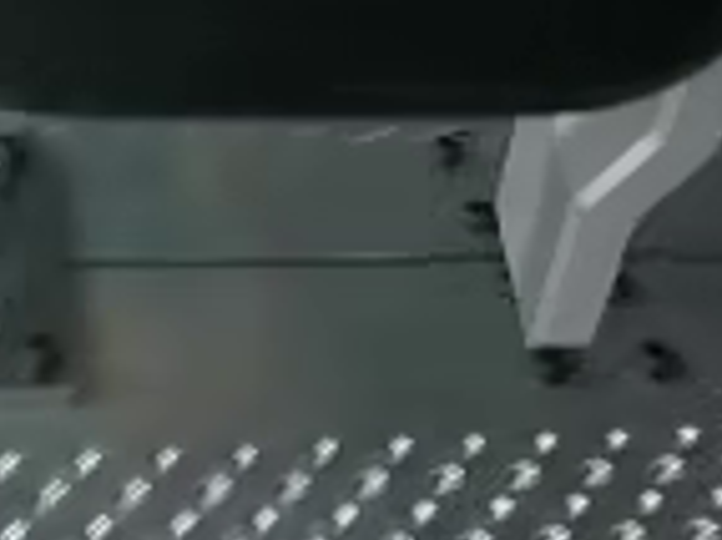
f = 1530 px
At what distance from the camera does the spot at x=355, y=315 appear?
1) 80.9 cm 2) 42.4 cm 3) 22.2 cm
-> 2
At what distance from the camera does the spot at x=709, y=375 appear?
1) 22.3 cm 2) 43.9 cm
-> 2
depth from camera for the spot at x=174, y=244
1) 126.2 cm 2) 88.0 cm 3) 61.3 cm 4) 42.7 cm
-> 4
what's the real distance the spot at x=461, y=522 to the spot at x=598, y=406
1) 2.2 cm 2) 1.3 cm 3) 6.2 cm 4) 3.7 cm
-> 3
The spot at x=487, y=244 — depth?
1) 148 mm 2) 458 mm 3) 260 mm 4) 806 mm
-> 2
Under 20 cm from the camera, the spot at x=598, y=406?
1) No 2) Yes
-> 1
